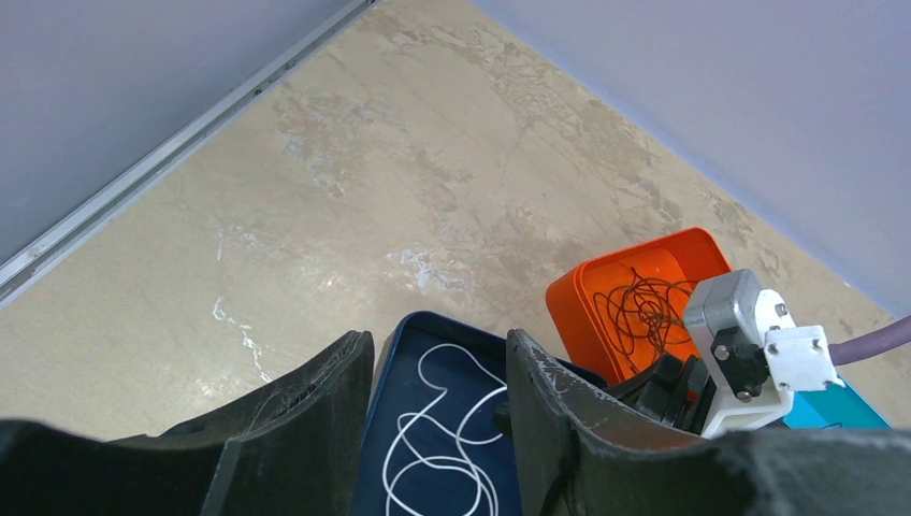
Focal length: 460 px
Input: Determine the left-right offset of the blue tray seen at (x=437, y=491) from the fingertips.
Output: Left by 0.4 inches.
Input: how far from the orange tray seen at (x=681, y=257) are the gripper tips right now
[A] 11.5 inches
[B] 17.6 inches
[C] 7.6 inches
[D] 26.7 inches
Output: [B]
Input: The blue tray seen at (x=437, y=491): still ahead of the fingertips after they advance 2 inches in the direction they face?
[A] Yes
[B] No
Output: [B]
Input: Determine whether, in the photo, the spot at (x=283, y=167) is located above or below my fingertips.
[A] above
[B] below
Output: [A]
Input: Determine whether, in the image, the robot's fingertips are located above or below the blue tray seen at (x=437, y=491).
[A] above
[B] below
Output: [A]
